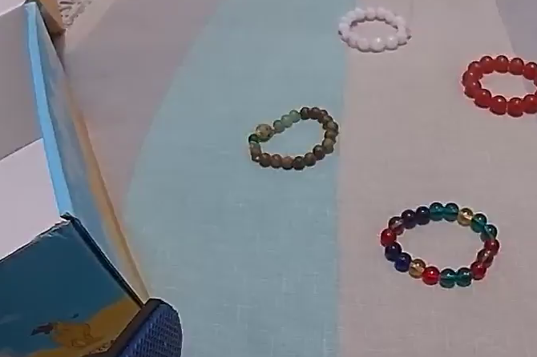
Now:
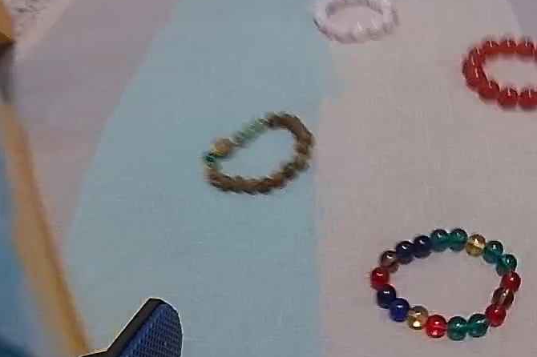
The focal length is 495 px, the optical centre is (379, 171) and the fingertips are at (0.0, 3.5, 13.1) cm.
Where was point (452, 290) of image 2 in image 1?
[445, 249]
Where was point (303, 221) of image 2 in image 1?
[327, 192]
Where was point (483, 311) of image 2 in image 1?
[469, 266]
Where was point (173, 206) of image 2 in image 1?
[218, 178]
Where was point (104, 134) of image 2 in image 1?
[156, 117]
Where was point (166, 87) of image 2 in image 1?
[210, 81]
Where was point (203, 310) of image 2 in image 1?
[242, 260]
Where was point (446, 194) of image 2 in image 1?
[444, 178]
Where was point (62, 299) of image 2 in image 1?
[124, 248]
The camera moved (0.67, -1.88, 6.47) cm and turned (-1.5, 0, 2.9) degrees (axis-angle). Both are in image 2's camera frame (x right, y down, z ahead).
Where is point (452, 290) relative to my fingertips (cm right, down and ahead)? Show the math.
Match in image 1: (445, 249)
Lens distortion: small
Without the rotation = (445, 249) rotated by (1.5, 0, -2.9) degrees = (448, 232)
Disparity in y = 232 - 290 = -58 px
Pixels from centre = 232 - 171 = 61 px
Depth = (focal length · move down - pixels from centre · move ahead) / disparity = (495 · (-1.88) - 61 · 6.47) / (-58) = (-930.6 - 394.67) / (-58) = -1325.27 / (-58) = 22.8 cm
Right of the camera ≈ 3.5 cm
Down from the camera ≈ 5.7 cm
Offset = (right, down, depth) - fingertips = (3.5, 5.7, 22.8) - (0.0, 3.5, 13.1) = (3.5, 2.2, 9.7) cm
Between the fingers? no
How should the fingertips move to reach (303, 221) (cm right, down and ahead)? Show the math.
Match in image 1: (327, 192)
Lens distortion: small
Without the rotation = (327, 192) rotated by (1.5, 0, -2.9) degrees = (328, 182)
Disparity in y = 182 - 221 = -39 px
Pixels from centre = 182 - 171 = 11 px
Depth = (focal length · move down - pixels from centre · move ahead) / disparity = (495 · (-1.88) - 11 · 6.47) / (-39) = (-930.6 - 71.17) / (-39) = -1001.77 / (-39) = 25.7 cm
Right of the camera = (x - centre x) · depth / focal length = (303 - 379) · 25.7 / 495 = -3.9 cm
Down from the camera = (y - centre y) · depth / focal length = (221 - 171) · 25.7 / 495 = 2.6 cm
Offset = (right, down, depth) - fingertips = (-3.9, 2.6, 25.7) - (0.0, 3.5, 13.1) = (-3.9, -0.9, 12.6) cm
Between the fingers? no
